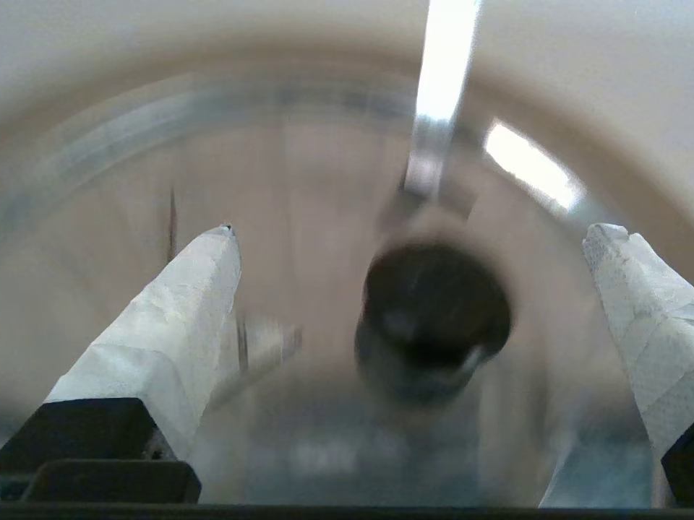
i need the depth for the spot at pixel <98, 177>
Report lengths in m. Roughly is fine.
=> Looks like 0.19 m.
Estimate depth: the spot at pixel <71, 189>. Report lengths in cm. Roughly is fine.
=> The depth is 19 cm.
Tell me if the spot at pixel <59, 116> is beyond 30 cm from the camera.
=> no
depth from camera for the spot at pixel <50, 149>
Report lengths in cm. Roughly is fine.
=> Around 19 cm.
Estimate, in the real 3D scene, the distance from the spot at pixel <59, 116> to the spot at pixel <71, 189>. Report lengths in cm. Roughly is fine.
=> I get 3 cm.
